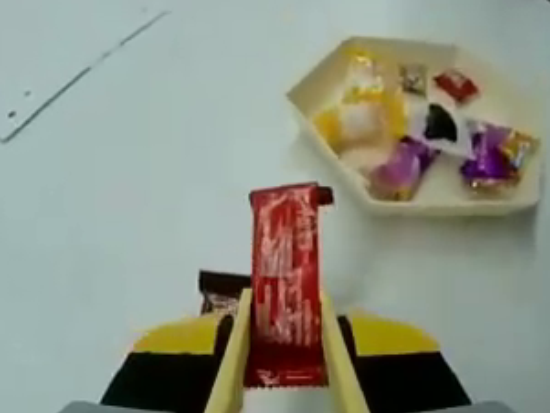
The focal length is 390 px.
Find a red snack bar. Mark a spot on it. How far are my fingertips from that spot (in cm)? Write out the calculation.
Where the fingertips would meet: at (271, 301), depth ≈ 12.4 cm
Red snack bar: at (284, 359), depth ≈ 11.8 cm
Ahead = object depth − fingertip depth = 11.8 − 12.4 = -0.6 cm
Right of the fingertips ≈ 0.4 cm
Down from the fingertips ≈ 2.0 cm
Distance = √(ahead² + right² + down²) = √((-0.6)² + 0.4² + 2.0²) = 2.1 cm
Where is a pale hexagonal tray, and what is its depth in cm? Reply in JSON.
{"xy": [390, 52], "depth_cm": 35.5}
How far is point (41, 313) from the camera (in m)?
0.197
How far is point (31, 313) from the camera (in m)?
0.196
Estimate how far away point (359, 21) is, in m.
0.450
